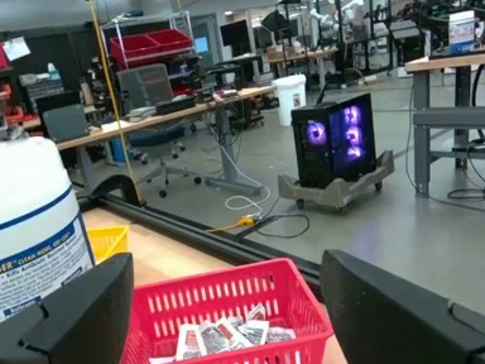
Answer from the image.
how far left right up down to get on the white packet located at (188, 334)
Answer: Left: 0.8 centimetres, down: 17.3 centimetres.
Would the gripper still be short of the white packet located at (188, 334) after advancing 30 centimetres in the direction it points? Return a boolean.
Answer: False
How far is it, along the gripper's heading, from the fingertips to the yellow tray located at (110, 236)?
Answer: About 38.5 centimetres.
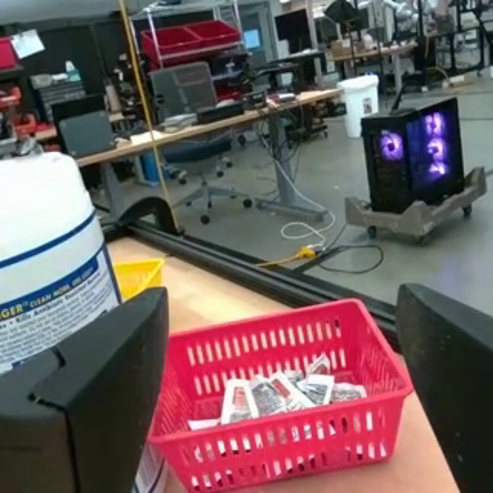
how far left right up down to get on the red tray located at (249, 453)
Answer: Left: 0.0 centimetres, down: 17.1 centimetres.
Would the gripper still be short of the white packet located at (235, 392) after advancing 9 centimetres in the direction it points? Return a boolean.
Answer: True
How far is it, along the gripper's heading, from the fingertips to the red tray located at (249, 453)?
Answer: About 12.3 centimetres.
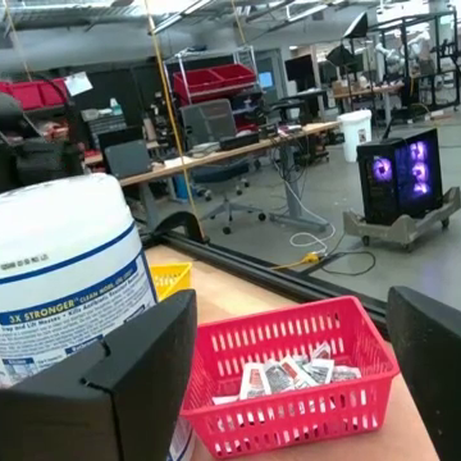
how far left right up down to get on the red tray located at (261, 424)
Answer: Left: 0.2 centimetres, down: 16.8 centimetres.
Would the gripper still be short of the white packet located at (258, 383) after advancing 30 centimetres in the direction it points? Return a boolean.
Answer: False
How far is it, along the gripper's heading, from the fingertips to the red tray located at (261, 424)?
Answer: About 12.4 centimetres.
